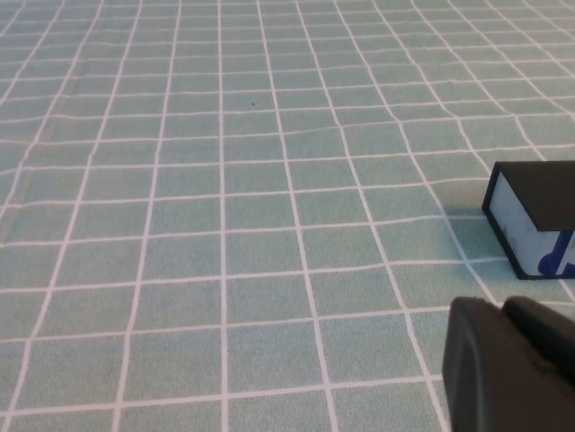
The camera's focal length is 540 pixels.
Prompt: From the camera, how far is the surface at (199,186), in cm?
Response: Its depth is about 38.9 cm.

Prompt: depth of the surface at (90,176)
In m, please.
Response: Close to 0.401 m.

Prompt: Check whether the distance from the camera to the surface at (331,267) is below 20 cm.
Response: No.

